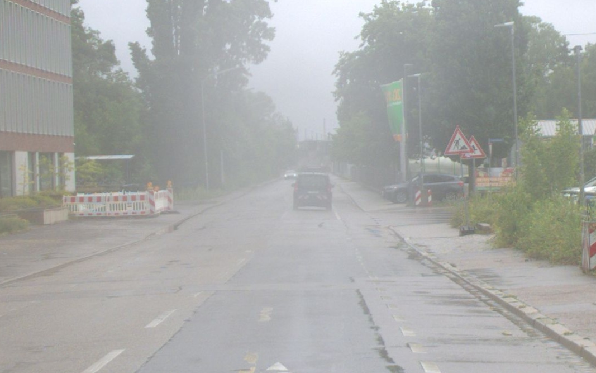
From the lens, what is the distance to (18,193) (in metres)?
79.1

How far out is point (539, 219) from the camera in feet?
132

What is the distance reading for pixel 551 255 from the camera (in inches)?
1429

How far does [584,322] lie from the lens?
1957 cm

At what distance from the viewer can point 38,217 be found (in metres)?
71.0

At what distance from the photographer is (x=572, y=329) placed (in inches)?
762
